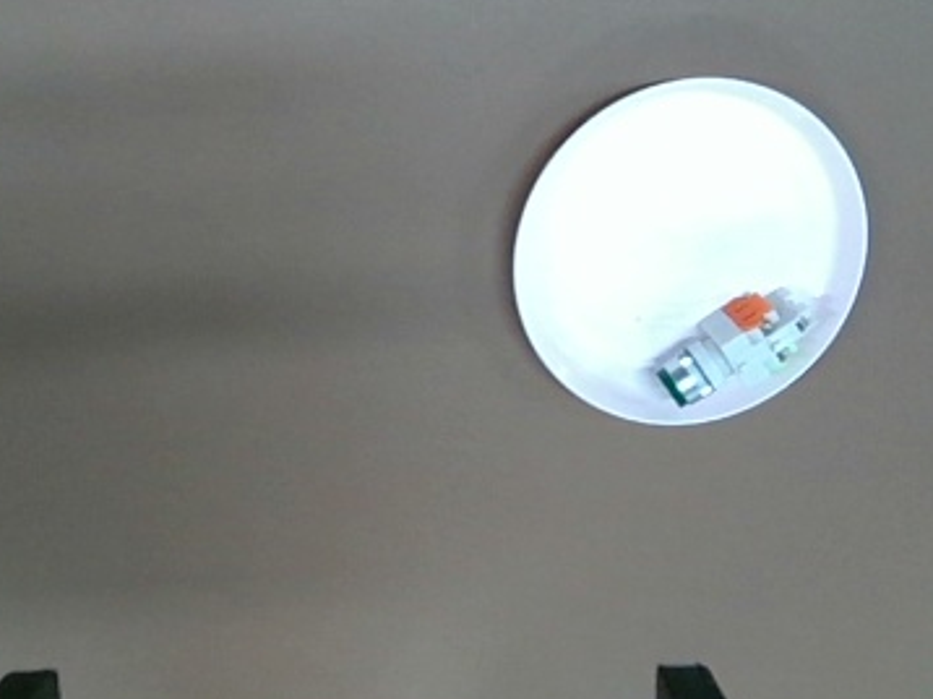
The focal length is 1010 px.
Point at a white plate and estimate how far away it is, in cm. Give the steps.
Position in the image: (707, 191)
Edge pixels: (560, 381), (820, 121)
Span in the image = sqrt((820 - 560)^2 + (381 - 121)^2) = 368 px
Real span: about 18.6 cm
Distance = focal length * real span / span in the image = 1010 * 18.6 / 368 = 51.0 cm
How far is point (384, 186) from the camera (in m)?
0.513
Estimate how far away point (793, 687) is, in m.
0.634
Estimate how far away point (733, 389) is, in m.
0.542
